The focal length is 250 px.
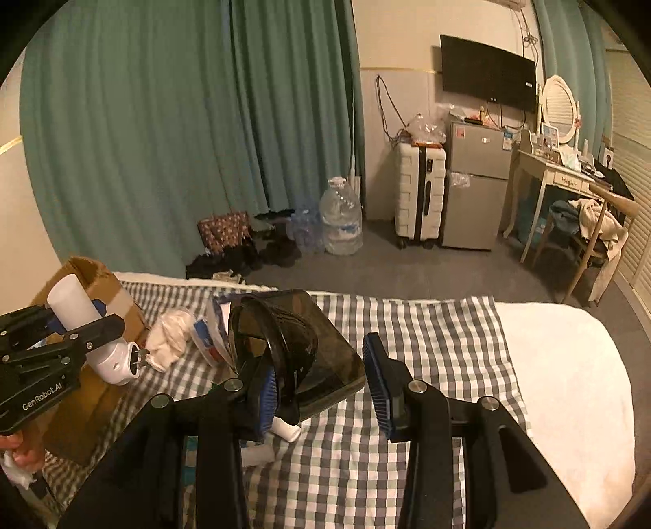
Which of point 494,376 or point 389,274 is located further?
point 389,274

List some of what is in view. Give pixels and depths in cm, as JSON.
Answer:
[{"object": "dark smoky container", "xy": [293, 350], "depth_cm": 9.9}, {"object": "white cloth", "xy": [171, 334], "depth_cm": 26.1}]

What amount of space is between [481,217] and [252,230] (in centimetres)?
150.7

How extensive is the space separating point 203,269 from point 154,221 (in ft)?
1.440

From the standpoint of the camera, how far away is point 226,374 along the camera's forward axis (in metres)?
0.270

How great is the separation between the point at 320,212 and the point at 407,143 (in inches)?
25.65

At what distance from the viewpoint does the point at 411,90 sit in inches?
48.48

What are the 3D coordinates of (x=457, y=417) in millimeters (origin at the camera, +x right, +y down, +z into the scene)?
(41, 45, 61)

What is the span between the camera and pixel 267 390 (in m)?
0.077

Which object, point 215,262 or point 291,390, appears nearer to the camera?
point 291,390

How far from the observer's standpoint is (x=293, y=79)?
4.493 feet

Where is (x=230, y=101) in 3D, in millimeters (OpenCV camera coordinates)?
(-684, -1243, 1410)

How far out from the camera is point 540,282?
3.590 ft

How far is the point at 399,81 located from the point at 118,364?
181.3cm

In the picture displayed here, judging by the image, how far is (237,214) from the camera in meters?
1.637

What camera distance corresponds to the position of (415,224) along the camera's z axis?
1394 mm

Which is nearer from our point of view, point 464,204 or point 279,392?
point 279,392

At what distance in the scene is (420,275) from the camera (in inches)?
51.00
